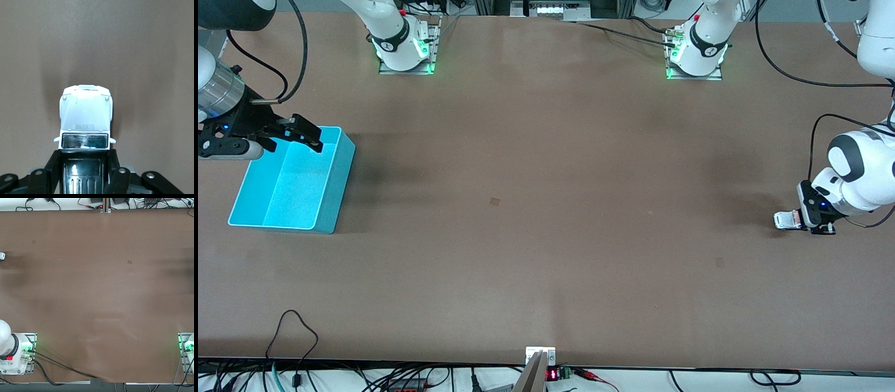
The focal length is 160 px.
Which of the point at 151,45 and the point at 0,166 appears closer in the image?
the point at 151,45

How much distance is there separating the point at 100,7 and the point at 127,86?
86 mm

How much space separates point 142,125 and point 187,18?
4.81 inches

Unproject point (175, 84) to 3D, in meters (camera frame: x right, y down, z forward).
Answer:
(0.086, -0.014, 0.171)

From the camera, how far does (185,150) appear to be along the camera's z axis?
182 millimetres

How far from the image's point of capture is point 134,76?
0.170m

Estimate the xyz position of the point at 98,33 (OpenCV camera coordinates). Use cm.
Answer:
(0.1, -6.6, 16.4)

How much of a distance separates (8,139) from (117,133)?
12.8cm

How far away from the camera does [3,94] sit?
0.174 m

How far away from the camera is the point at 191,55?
6.56 inches

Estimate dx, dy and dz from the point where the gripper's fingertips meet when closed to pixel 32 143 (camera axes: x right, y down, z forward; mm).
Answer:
(-64, -9, 19)

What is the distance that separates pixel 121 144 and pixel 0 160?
0.147 metres

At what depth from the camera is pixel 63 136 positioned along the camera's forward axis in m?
0.141

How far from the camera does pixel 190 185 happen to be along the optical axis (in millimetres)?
189

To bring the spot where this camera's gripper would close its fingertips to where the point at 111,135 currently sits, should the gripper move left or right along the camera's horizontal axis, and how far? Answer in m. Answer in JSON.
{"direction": "right", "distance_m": 0.029}

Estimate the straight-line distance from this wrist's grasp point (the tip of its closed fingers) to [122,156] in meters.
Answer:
0.048

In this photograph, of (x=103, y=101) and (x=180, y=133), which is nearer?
(x=103, y=101)

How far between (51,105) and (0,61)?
0.239 ft

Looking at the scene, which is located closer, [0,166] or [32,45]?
[32,45]

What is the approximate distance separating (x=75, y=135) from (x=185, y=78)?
0.131m

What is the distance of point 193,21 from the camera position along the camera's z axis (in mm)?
162

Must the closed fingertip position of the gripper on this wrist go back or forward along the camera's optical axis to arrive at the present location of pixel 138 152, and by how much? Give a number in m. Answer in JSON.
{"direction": "forward", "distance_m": 0.020}

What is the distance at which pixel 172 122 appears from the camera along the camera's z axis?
0.583ft

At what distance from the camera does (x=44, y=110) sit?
0.176 metres

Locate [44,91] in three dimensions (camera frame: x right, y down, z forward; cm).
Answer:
(-5.8, -0.6, 17.3)
